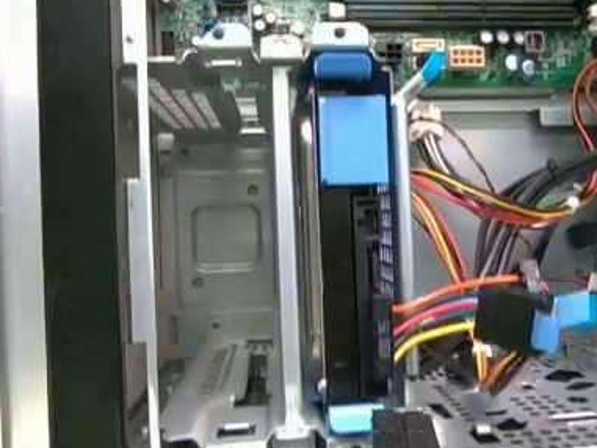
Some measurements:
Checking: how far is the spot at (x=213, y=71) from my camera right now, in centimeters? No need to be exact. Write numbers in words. twenty-one centimetres
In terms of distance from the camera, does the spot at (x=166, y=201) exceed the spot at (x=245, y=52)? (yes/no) yes
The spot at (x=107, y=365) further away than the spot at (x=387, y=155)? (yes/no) no
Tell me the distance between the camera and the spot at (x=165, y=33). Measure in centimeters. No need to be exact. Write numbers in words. thirty-three centimetres
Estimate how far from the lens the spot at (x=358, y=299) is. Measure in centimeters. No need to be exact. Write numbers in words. nineteen centimetres
